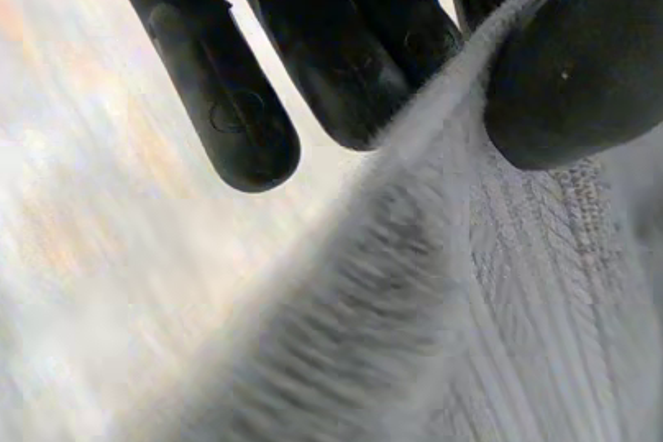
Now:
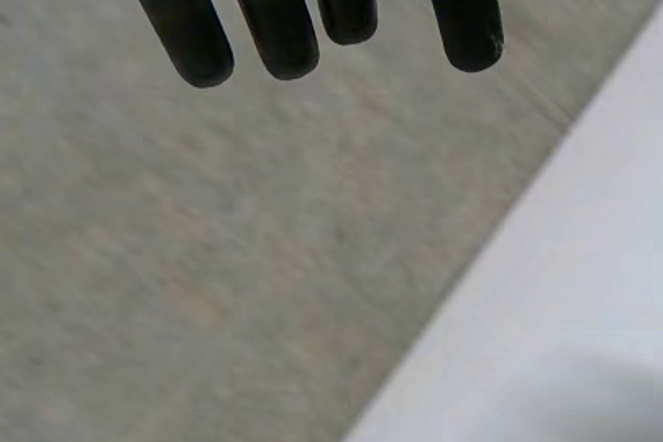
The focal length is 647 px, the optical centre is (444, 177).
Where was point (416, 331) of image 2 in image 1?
out of view
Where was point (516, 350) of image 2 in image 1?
out of view
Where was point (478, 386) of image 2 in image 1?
out of view
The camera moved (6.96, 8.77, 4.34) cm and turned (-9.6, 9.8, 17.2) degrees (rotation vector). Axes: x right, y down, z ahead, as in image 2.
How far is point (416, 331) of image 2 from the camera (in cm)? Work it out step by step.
Same point in image 1: out of view, so can't triangulate
Estimated depth ≈ 51.0 cm
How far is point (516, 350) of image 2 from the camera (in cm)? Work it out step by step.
Same point in image 1: out of view, so can't triangulate
Estimated depth ≈ 37.4 cm
